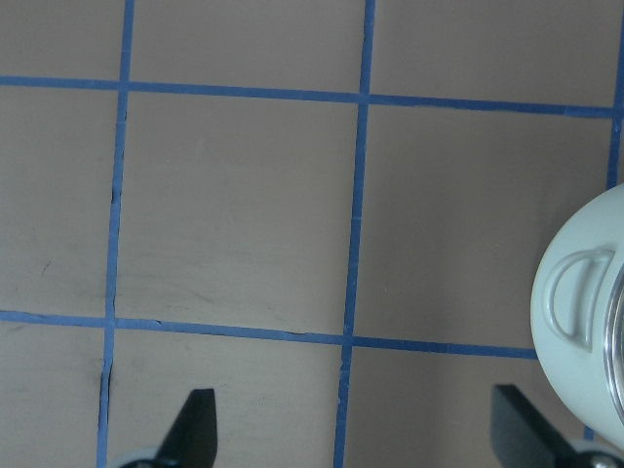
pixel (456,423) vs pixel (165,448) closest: pixel (165,448)
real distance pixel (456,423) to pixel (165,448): 15.6 inches
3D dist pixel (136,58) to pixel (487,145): 14.2 inches
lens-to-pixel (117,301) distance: 18.0 inches
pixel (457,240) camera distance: 17.4 inches
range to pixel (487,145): 17.3 inches
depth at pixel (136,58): 17.9 inches
